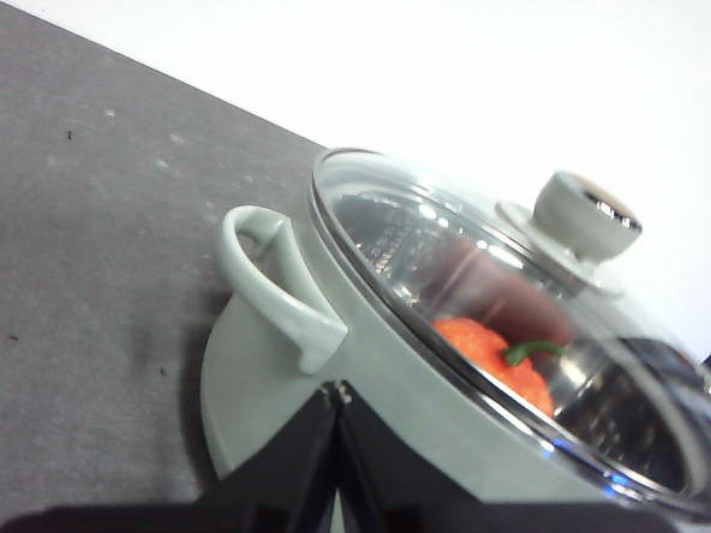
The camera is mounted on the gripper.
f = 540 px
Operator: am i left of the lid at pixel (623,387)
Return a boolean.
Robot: true
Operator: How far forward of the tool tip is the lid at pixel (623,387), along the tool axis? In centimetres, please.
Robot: 15.5
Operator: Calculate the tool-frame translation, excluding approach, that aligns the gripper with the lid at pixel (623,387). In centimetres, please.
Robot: 16.2 right; 8.8 down
